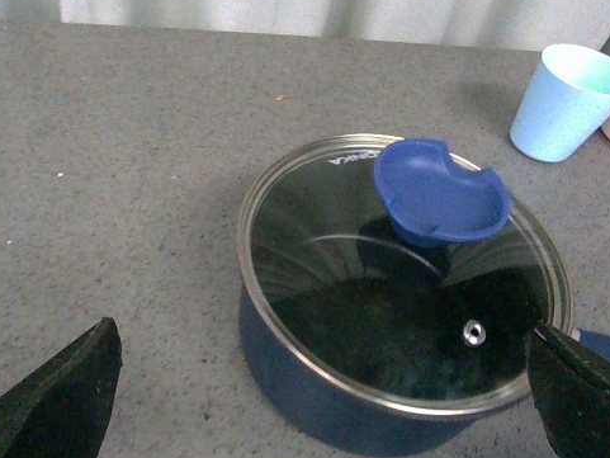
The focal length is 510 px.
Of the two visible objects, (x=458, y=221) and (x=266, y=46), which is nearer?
(x=458, y=221)

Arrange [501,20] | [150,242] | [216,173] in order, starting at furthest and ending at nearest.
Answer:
[501,20]
[216,173]
[150,242]

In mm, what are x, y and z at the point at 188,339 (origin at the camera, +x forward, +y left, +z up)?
(299, 70, -66)

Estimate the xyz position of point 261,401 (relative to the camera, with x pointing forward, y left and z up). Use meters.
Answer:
(0.283, 0.024, -0.097)

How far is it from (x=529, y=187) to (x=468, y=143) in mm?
67

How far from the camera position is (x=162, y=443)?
256 mm

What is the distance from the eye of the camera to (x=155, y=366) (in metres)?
0.28

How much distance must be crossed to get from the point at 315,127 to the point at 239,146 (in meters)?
0.08

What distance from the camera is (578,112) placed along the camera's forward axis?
0.43 meters

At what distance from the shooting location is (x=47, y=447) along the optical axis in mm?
72

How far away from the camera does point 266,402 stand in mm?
282

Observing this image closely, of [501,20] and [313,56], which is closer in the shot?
[313,56]

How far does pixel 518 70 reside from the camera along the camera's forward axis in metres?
0.59

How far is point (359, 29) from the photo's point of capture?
0.58 m

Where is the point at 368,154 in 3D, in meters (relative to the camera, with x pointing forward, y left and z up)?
(0.297, -0.036, 0.043)

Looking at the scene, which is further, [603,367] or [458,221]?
[458,221]

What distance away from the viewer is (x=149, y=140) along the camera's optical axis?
41.2 centimetres

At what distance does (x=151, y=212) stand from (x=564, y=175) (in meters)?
0.36

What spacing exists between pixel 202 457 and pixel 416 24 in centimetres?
50.6

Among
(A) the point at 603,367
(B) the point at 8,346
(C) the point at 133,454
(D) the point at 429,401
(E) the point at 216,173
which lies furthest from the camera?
(E) the point at 216,173

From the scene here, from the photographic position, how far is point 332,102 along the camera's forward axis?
1.606ft

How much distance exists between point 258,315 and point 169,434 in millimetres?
94

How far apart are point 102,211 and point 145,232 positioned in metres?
0.04
